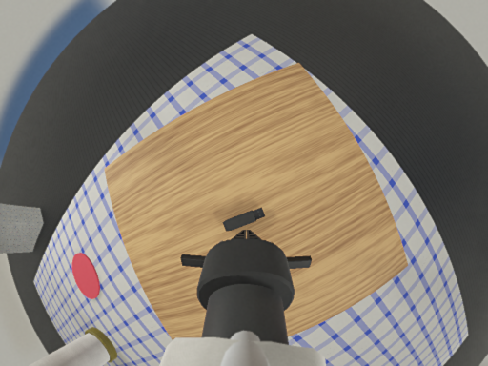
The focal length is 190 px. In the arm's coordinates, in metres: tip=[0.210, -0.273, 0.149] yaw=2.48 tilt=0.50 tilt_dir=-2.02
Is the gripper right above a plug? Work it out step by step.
Plug: pixel (243, 219)
Where the gripper would land: (251, 227)
Offset right in the picture ≈ -0.008 m
Offset up in the picture ≈ 0.009 m
Picture right, in the arm's axes = (cos(yaw), sin(yaw)) = (cos(2.48), sin(2.48)) = (-0.789, 0.614)
Picture up, in the arm's axes = (-sin(yaw), cos(yaw)) = (-0.614, -0.789)
Move = offset right × picture right + offset up × picture up = -0.008 × (-0.789, 0.614) + 0.009 × (-0.614, -0.789) = (0.001, -0.012) m
Goal = tip + move = (0.210, -0.273) + (0.001, -0.012) = (0.211, -0.285) m
Distance to move = √(0.001² + (-0.012)²) = 0.012 m
Lined up (within 0.02 m)? 0.012 < 0.02, so yes
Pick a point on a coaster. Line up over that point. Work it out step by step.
Coaster: pixel (86, 275)
Where the gripper would land: (251, 227)
Offset right in the picture ≈ -0.318 m
Offset up in the picture ≈ -0.129 m
Picture right, in the arm's axes = (cos(yaw), sin(yaw)) = (cos(2.48), sin(2.48)) = (-0.789, 0.614)
Picture up, in the arm's axes = (-sin(yaw), cos(yaw)) = (-0.614, -0.789)
Move = offset right × picture right + offset up × picture up = -0.318 × (-0.789, 0.614) + (-0.129) × (-0.614, -0.789) = (0.330, -0.093) m
Goal = tip + move = (0.210, -0.273) + (0.330, -0.093) = (0.540, -0.366) m
Distance to move = √(0.330² + (-0.093)²) = 0.343 m
Lined up before the move (within 0.02 m)? 0.343 ≥ 0.02, so no
